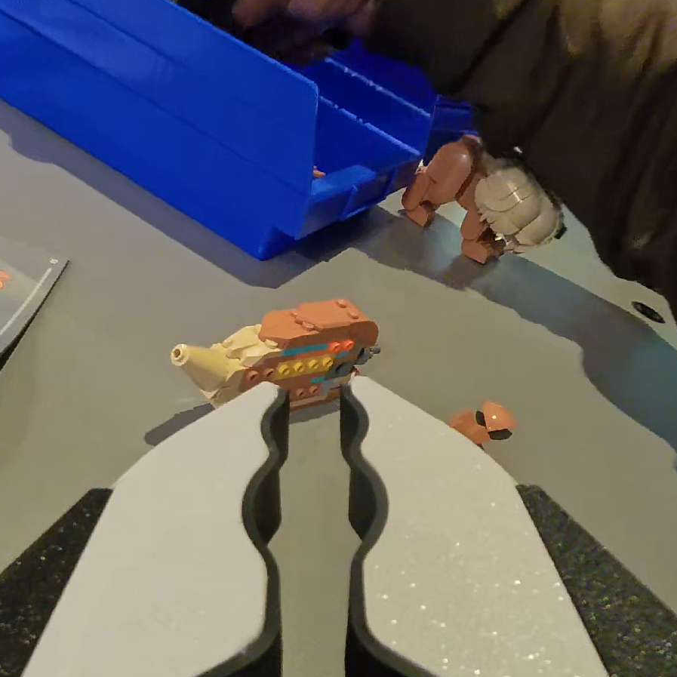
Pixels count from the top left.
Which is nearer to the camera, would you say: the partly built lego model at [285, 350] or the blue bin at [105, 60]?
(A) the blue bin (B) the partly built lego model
B
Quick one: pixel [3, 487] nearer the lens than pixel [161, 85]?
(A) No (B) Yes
B
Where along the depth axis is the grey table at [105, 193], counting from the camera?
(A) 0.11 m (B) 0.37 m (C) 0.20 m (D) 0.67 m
B
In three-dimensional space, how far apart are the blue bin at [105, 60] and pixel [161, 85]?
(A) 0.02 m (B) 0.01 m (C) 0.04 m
C
